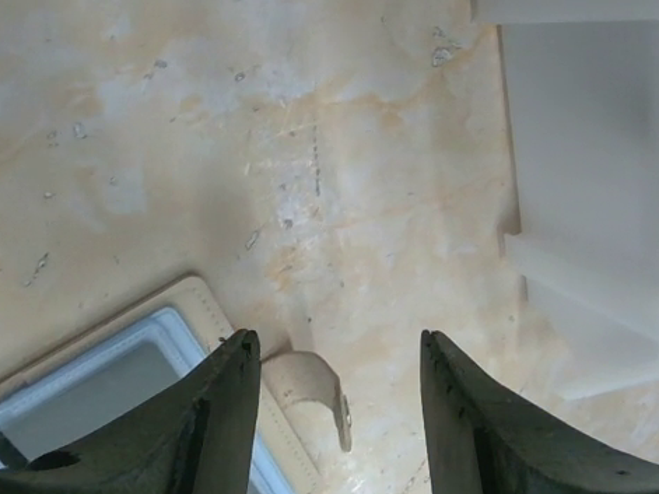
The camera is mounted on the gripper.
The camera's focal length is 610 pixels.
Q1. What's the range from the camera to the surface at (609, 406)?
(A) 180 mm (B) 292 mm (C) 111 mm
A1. (B) 292 mm

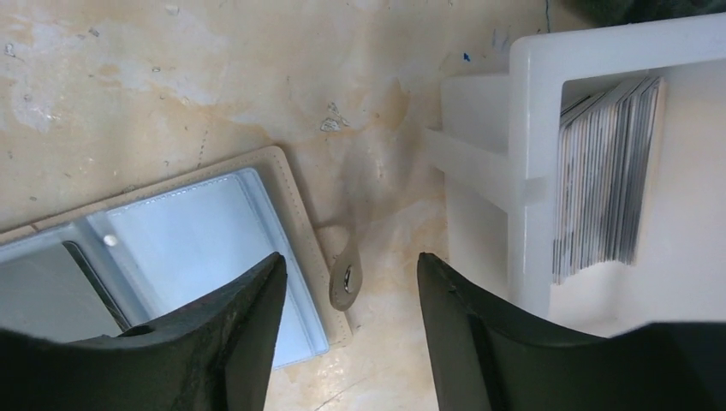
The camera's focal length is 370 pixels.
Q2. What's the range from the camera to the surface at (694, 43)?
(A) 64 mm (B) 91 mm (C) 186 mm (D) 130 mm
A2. (B) 91 mm

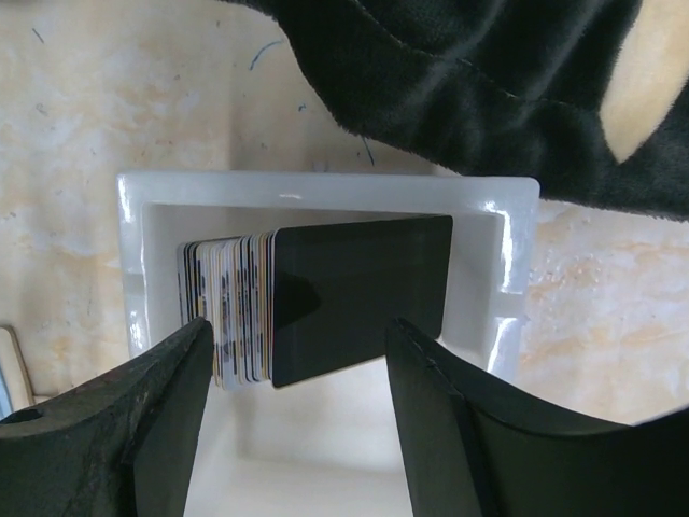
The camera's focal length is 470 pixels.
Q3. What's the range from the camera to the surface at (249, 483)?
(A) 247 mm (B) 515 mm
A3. (A) 247 mm

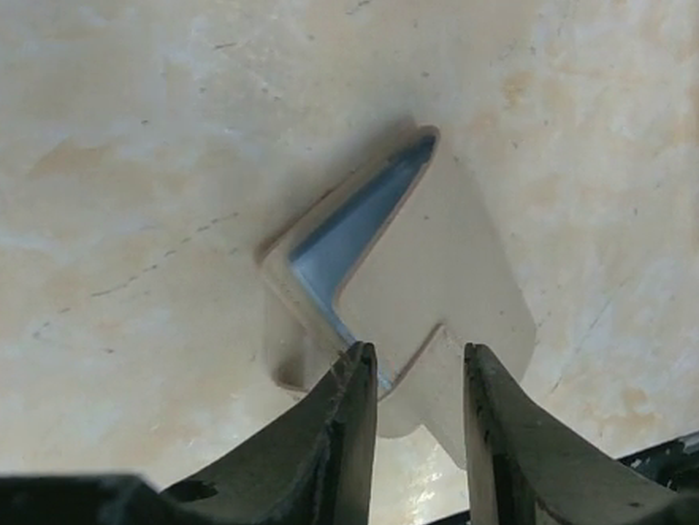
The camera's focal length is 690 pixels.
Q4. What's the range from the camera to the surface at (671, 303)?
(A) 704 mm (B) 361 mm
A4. (B) 361 mm

